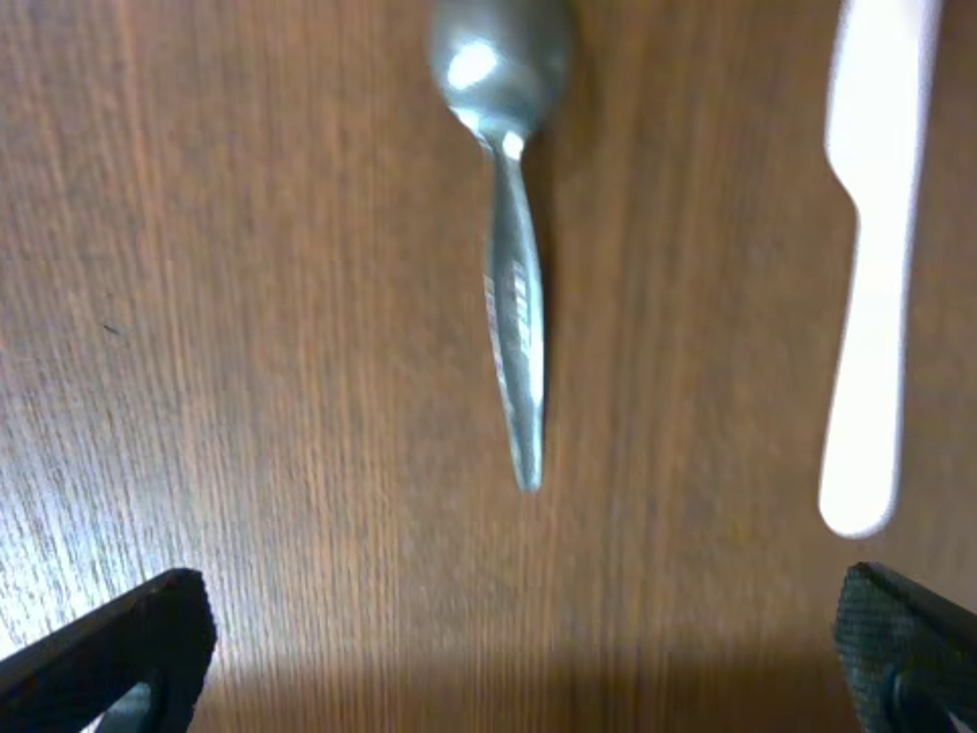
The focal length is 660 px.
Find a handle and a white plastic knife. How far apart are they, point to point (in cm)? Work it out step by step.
Handle: at (515, 296), depth ≈ 16.1 cm
White plastic knife: at (882, 70), depth ≈ 15.8 cm
Gap in the image plane ≈ 10.4 cm
Depth gap = 16.1 - 15.8 = 0.3 cm
Distance = √(gap in the image plane² + depth gap²) = √(10.4² + 0.3²) = 10.4 cm
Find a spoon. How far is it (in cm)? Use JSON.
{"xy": [501, 39], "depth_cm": 12.8}
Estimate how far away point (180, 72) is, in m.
0.13
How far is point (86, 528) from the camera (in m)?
0.16
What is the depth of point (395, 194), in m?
0.15
